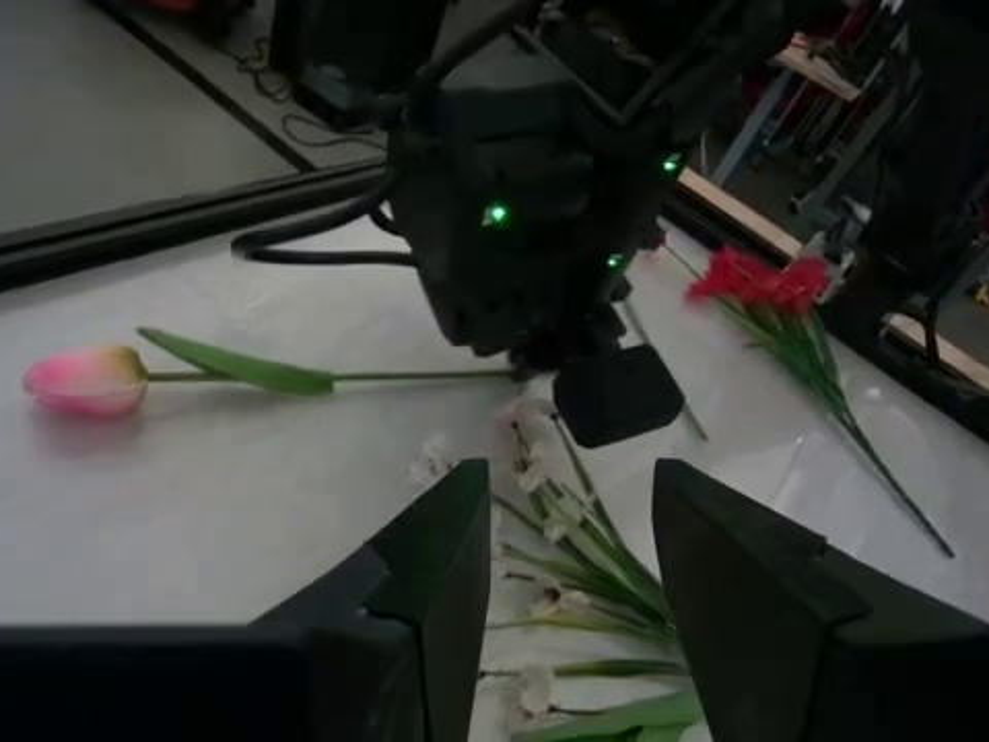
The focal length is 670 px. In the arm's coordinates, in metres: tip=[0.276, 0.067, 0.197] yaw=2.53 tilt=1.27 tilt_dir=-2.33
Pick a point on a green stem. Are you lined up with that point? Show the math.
Green stem: at (417, 378)
Spot straight below the gripper: below the picture
Offset right in the picture ≈ 0.005 m
Offset up in the picture ≈ 0.240 m
Picture right, in the arm's axes = (cos(yaw), sin(yaw)) = (cos(2.53), sin(2.53)) = (-0.819, 0.574)
Picture up, in the arm's axes = (-sin(yaw), cos(yaw)) = (-0.574, -0.819)
Move = offset right × picture right + offset up × picture up = 0.005 × (-0.819, 0.574) + 0.240 × (-0.574, -0.819) = (-0.142, -0.194) m
Target = tip + move = (0.276, 0.067) + (-0.142, -0.194) = (0.134, -0.127) m
Length of the move = √((-0.142)² + (-0.194)²) = 0.240 m
Lined up (within 0.02 m)? 0.240 ≥ 0.02, so no
